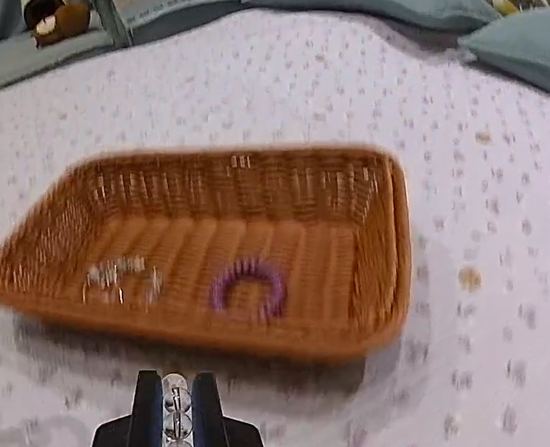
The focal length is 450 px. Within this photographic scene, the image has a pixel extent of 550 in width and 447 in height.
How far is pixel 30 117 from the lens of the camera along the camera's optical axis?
706 millimetres

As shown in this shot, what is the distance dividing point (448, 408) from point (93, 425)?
0.697 feet

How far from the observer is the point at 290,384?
256 millimetres

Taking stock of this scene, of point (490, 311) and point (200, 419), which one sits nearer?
point (200, 419)

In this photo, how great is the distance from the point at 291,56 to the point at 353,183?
49.1 centimetres

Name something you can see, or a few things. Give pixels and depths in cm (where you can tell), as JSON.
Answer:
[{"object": "purple coil band", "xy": [247, 289]}, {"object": "brown wicker basket", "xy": [396, 253], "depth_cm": 24.7}]

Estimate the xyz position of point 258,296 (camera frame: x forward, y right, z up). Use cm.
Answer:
(29.5, -1.1, -4.9)

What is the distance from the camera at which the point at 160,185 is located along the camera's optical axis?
0.388 m

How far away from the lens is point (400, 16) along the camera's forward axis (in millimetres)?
726

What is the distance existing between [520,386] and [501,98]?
0.459 m

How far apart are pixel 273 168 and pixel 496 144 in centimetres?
29.3

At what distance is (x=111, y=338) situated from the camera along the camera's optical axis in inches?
11.45

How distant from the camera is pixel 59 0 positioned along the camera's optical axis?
1746mm

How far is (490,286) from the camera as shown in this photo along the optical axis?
0.303 metres

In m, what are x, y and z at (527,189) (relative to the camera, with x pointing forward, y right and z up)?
(0.409, 0.265, 0.041)

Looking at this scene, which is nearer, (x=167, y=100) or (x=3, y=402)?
(x=3, y=402)

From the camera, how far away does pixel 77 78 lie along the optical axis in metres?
0.853

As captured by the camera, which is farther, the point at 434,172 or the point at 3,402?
the point at 434,172
